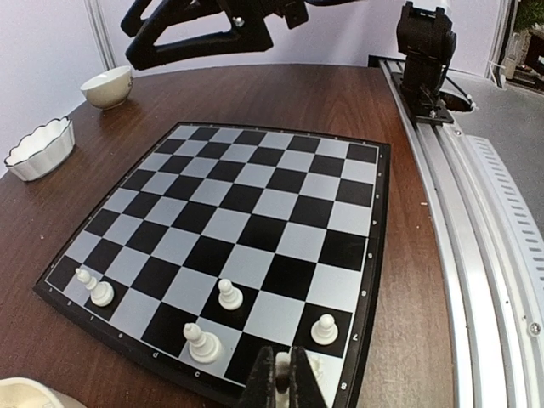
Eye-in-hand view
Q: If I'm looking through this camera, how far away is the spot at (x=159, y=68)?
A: 0.665 meters
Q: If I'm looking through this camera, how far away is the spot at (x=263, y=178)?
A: 0.265 meters
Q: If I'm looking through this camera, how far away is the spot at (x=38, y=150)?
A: 0.390 meters
